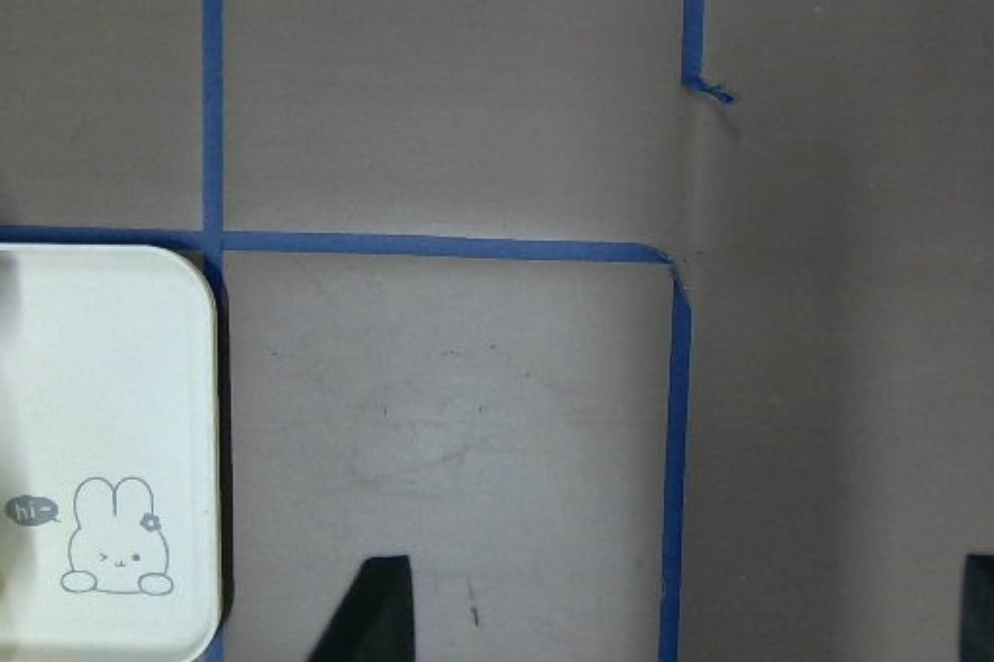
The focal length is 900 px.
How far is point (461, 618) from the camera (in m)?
0.476
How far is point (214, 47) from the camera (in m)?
0.453
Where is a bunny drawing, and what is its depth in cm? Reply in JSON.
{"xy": [115, 538], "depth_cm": 47.2}
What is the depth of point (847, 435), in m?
0.465
